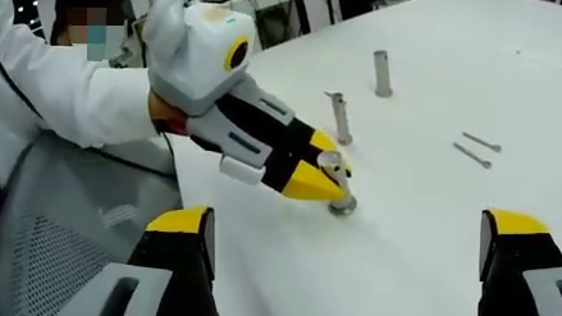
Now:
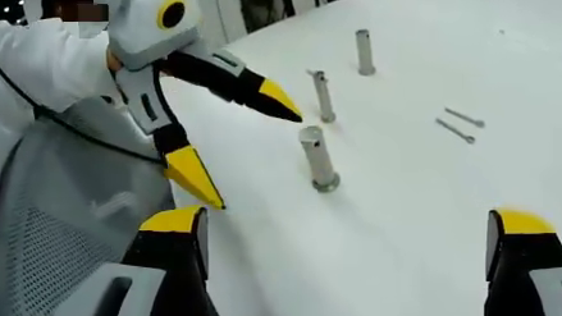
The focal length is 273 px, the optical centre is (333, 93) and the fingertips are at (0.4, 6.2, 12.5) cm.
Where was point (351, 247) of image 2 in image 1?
[366, 272]
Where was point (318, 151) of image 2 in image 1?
[336, 175]
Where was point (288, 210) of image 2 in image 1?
[304, 234]
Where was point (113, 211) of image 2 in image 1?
[120, 221]
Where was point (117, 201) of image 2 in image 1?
[124, 211]
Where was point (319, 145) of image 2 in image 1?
[338, 169]
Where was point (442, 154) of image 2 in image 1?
[458, 179]
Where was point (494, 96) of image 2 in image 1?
[511, 116]
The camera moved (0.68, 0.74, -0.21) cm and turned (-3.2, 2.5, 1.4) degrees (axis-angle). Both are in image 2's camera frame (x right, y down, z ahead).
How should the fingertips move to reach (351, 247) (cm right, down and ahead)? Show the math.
Match in image 1: (366, 272)
Lens distortion: too large to triangulate
Depth by eye ≈ 18.4 cm
Right of the camera ≈ 1.4 cm
Down from the camera ≈ 11.7 cm
From the fingertips = (right, down, depth) − fingertips = (1.4, 11.7, 18.4) − (0.4, 6.2, 12.5) = (1.0, 5.5, 5.9) cm
If I closed now, would that point be between the fingertips? no
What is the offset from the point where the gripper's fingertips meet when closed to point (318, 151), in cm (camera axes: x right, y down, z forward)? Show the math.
Match in image 1: (336, 175)
Lens distortion: small
Corrected for the turn = (336, 175) rotated by (3.2, -2.5, -1.4) degrees = (326, 159)
Parallax in x = 326 − 318 = 8 px, too small to triangulate
Depth by eye ≈ 20.9 cm
Right of the camera = (x − centre x) × depth / focal length = (318 − 333) × 20.9 / 273 = -1.1 cm
Down from the camera = (y − centre y) × depth / focal length = (151 − 93) × 20.9 / 273 = 4.4 cm
From the fingertips = (right, down, depth) − fingertips = (-1.1, 4.4, 20.9) − (0.4, 6.2, 12.5) = (-1.5, -1.8, 8.4) cm
If I closed now, would that point be between the fingertips? no
